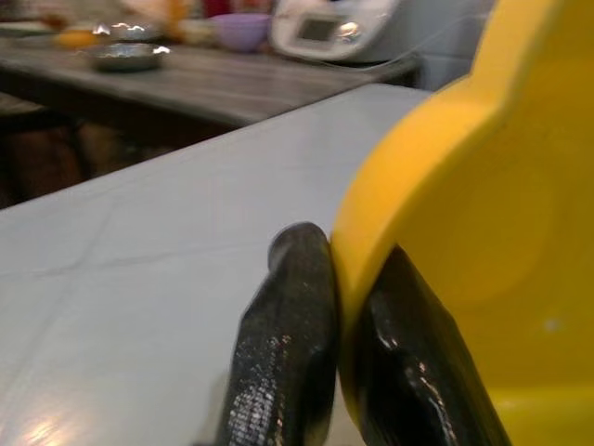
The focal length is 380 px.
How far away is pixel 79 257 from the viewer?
198 millimetres

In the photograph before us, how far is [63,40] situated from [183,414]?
0.974 metres

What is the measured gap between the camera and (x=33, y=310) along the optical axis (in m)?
0.166

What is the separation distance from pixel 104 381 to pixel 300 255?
0.111m

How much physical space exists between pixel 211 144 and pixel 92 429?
27.0cm

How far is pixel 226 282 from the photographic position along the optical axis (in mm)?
187

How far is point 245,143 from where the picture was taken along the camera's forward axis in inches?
14.13

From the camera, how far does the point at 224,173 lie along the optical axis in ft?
0.983

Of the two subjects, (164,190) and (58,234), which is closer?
(58,234)

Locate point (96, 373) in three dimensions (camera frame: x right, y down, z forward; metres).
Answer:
(-0.074, 0.058, 0.140)

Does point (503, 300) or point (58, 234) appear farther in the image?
point (58, 234)

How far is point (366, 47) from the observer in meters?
0.792

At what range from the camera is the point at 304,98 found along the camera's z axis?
0.508 meters

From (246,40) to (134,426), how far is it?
35.30 inches

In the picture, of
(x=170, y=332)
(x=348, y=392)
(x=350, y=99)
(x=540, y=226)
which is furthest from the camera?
(x=350, y=99)

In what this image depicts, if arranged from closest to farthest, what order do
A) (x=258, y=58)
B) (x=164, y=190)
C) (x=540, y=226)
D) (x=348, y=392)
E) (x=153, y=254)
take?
(x=348, y=392), (x=540, y=226), (x=153, y=254), (x=164, y=190), (x=258, y=58)

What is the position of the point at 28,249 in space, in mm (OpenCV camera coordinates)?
(-143, 17, 202)

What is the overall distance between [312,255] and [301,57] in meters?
0.802

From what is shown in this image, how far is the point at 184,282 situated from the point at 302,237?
12.6 centimetres

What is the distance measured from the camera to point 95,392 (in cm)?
13.4

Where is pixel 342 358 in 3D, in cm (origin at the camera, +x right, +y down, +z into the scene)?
(0.9, 2.6, 7.0)

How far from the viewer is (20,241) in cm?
20.8

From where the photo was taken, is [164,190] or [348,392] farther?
[164,190]
